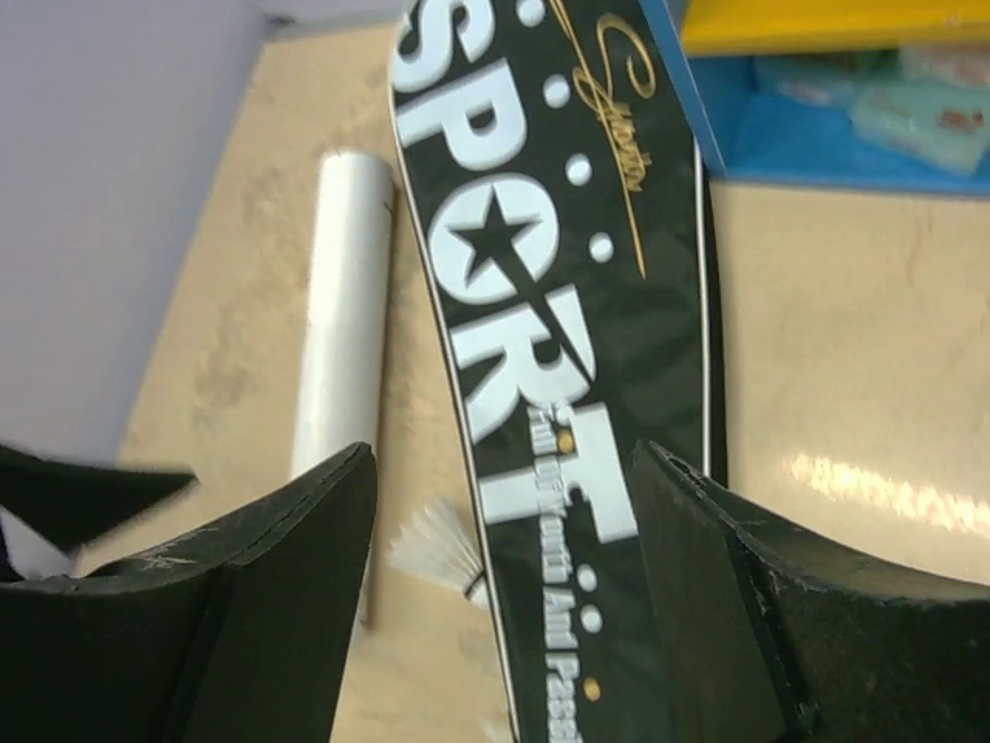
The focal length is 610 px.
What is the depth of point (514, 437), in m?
0.421
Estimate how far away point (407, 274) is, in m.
0.530
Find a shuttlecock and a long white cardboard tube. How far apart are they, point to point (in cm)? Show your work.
Shuttlecock: at (435, 550), depth ≈ 40.6 cm
Long white cardboard tube: at (351, 232), depth ≈ 49.9 cm
Offset in the image plane ≈ 24.7 cm
Depth offset = 49.9 - 40.6 = 9.3 cm
Distance = √(offset in the image plane² + depth offset²) = √(24.7² + 9.3²) = 26.4 cm
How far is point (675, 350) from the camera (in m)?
0.384
